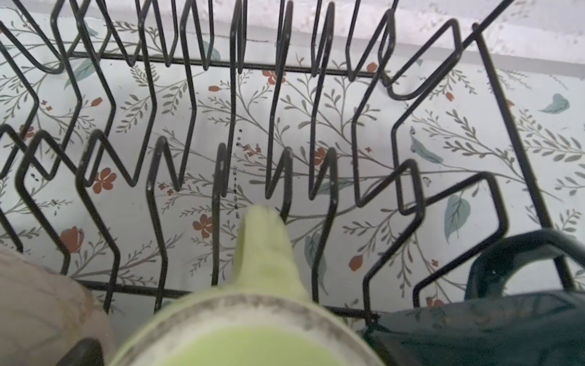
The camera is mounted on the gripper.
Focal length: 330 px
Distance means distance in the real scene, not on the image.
Query: So how far is point (168, 132) from point (470, 80)? Roughly is fine.
Result: Approximately 241 millimeters
Query: Report the depth value at point (180, 322). Roughly is fine.
Result: Approximately 61 millimeters
Query: I'd like to know the distance between point (180, 322) and point (556, 25). Roughly is fine.
Result: Approximately 394 millimeters
Query: Which has the larger depth value, point (168, 132) or point (518, 48)?
Result: Point (518, 48)
